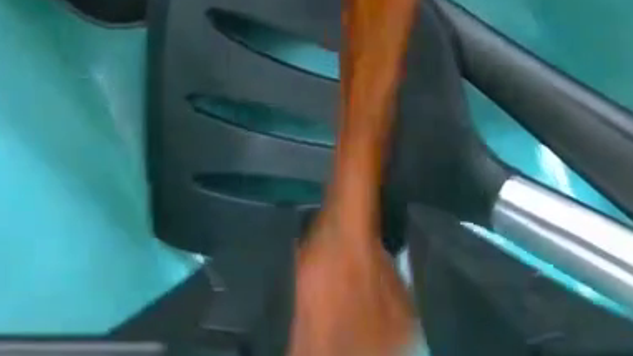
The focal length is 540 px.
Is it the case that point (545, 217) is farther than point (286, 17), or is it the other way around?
point (286, 17)

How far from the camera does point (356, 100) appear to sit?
129mm

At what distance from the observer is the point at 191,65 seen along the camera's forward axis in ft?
0.55

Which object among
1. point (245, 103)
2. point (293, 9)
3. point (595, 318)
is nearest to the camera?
point (595, 318)

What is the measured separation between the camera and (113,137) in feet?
0.64

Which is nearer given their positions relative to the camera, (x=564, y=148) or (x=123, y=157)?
(x=564, y=148)

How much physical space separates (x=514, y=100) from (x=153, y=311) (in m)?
0.11

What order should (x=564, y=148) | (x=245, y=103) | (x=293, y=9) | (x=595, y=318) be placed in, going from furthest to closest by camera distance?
1. (x=245, y=103)
2. (x=293, y=9)
3. (x=564, y=148)
4. (x=595, y=318)

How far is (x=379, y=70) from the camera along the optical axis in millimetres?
127

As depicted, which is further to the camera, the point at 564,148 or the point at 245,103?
the point at 245,103

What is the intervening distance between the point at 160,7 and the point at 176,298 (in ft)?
0.39

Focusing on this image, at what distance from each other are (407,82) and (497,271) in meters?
0.07

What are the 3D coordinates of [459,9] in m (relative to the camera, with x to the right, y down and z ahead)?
(0.038, -0.045, 0.143)

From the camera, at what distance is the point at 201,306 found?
66mm

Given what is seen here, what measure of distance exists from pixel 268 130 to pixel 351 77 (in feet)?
0.19

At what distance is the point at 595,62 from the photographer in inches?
6.15

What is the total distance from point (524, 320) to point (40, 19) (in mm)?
178

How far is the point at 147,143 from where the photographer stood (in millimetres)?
186

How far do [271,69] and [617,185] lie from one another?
3.86 inches

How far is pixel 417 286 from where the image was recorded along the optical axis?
9.9 centimetres

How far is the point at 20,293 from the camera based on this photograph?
14.2cm

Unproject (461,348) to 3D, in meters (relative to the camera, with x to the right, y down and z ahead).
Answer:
(0.021, 0.025, 0.080)

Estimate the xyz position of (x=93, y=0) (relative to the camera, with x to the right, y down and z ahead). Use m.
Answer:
(-0.071, -0.056, 0.166)
